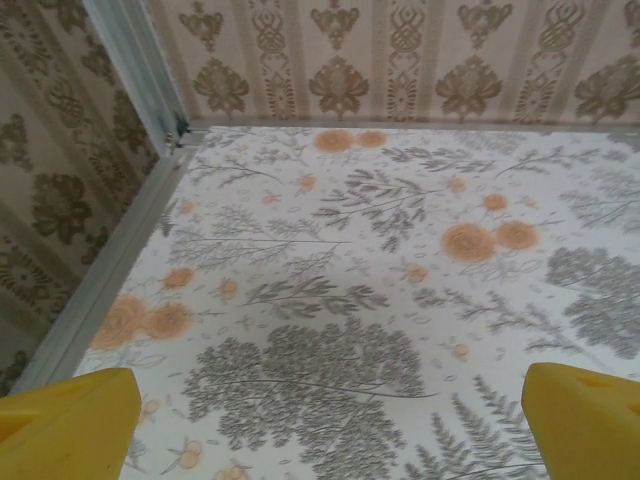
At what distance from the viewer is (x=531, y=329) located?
0.26m

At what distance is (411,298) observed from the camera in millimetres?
287

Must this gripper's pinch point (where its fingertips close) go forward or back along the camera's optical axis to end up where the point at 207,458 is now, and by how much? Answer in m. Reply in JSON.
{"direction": "forward", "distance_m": 0.136}

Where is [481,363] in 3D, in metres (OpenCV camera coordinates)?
(0.103, 0.080, 0.252)

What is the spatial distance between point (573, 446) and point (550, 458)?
10mm

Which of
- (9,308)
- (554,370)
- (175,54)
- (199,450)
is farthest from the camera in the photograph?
(175,54)

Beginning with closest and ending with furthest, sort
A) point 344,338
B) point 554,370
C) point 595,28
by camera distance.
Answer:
point 554,370, point 344,338, point 595,28

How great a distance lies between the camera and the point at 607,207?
327 mm

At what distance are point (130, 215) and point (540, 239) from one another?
38.2cm

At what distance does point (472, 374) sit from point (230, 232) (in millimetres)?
222

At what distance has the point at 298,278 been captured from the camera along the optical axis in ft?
1.01

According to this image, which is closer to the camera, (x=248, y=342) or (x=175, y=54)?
(x=248, y=342)

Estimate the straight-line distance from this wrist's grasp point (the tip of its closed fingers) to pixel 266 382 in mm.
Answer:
178

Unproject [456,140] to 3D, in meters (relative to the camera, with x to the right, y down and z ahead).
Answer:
(0.137, -0.103, 0.401)

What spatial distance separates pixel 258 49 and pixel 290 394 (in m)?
0.36

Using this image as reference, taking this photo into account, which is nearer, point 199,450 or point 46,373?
point 199,450

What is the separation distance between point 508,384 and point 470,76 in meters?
0.32

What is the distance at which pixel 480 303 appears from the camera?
0.28 metres

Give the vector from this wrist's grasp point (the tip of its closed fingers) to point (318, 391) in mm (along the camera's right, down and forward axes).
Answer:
(-5, 63, 156)

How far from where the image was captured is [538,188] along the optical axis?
348 mm

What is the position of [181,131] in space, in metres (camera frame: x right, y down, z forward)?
(-0.176, -0.136, 0.482)

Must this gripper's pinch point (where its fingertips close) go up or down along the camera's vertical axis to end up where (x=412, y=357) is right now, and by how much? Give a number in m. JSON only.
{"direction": "down", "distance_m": 0.043}

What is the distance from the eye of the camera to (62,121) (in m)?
0.35

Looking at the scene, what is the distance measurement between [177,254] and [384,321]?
0.18 meters

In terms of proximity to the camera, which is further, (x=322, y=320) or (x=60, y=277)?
(x=60, y=277)

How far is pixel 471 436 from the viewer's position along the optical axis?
0.739ft

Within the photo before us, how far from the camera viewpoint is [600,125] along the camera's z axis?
41.6cm
